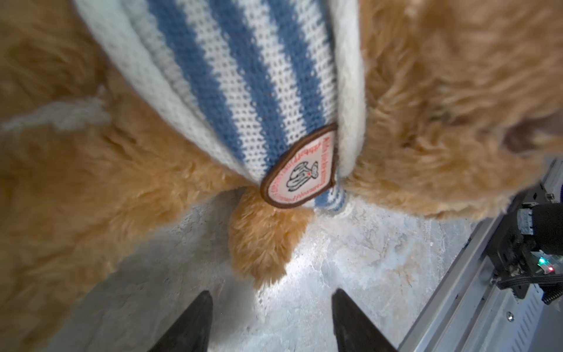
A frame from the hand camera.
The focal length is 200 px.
Query: Could you figure out which of the badge @ <299, 170> and the paw @ <265, 243> is farther away? Return JSON.
Result: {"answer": "paw"}
Query: Could you figure out which of pixel <455, 311> and pixel <436, 191> is farther away? Return JSON.
Result: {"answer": "pixel <455, 311>"}
Query: Could you figure out which of pixel <413, 196> and pixel <352, 250> is farther away? Return JSON.
Result: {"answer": "pixel <352, 250>"}
